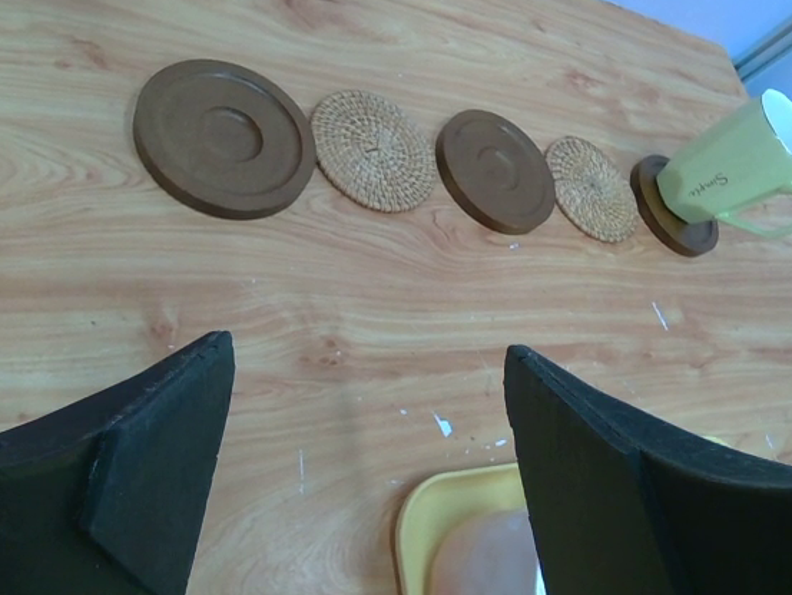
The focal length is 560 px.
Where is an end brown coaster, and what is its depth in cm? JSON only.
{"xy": [691, 240], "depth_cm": 52.6}
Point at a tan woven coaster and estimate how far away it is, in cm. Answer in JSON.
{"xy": [375, 155], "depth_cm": 39.2}
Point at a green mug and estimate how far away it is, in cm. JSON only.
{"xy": [756, 155], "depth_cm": 44.9}
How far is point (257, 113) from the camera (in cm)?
35.4
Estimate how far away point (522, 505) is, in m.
0.334
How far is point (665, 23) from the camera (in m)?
0.736
